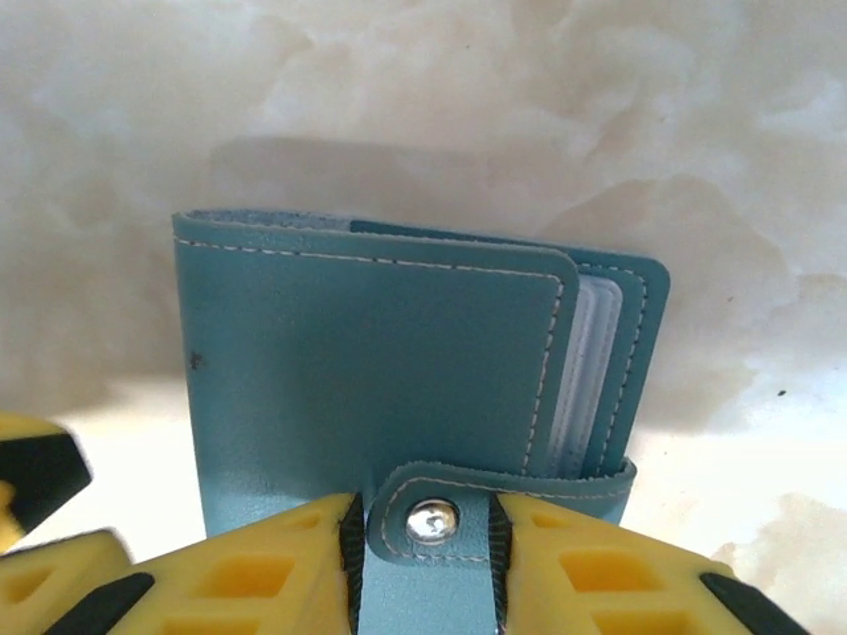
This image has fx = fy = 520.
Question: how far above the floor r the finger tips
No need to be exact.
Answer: 0.02m

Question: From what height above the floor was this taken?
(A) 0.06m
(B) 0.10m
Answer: B

